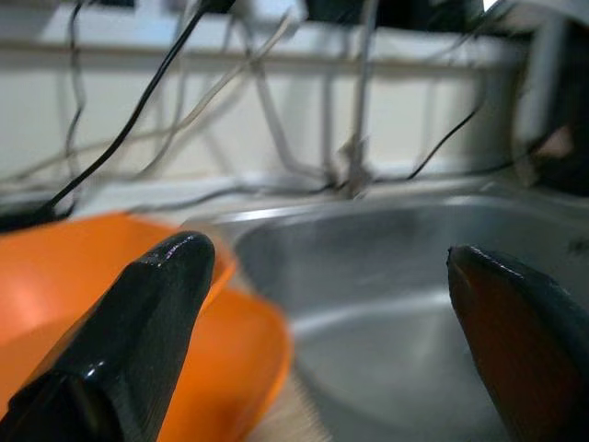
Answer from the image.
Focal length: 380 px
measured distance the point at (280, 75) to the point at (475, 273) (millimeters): 491
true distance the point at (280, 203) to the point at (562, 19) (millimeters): 495
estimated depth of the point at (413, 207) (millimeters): 565
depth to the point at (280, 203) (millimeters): 531
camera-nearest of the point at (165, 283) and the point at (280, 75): point at (165, 283)
